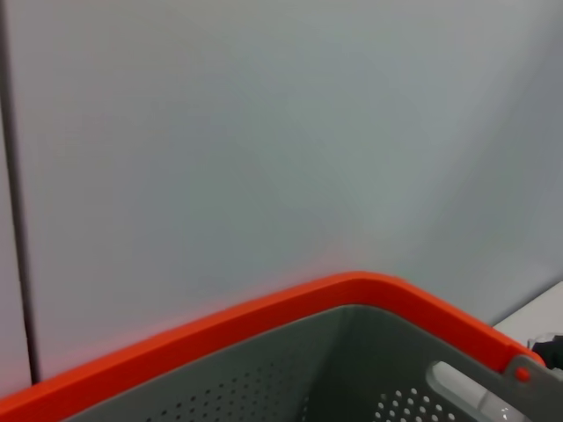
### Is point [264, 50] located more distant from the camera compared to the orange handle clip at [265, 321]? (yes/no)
No

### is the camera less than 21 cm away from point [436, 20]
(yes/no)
No

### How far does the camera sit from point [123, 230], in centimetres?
26 cm

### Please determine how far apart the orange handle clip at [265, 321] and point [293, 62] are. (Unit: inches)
6 in

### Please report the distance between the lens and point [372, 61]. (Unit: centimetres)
32 cm

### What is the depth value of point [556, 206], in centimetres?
65 cm

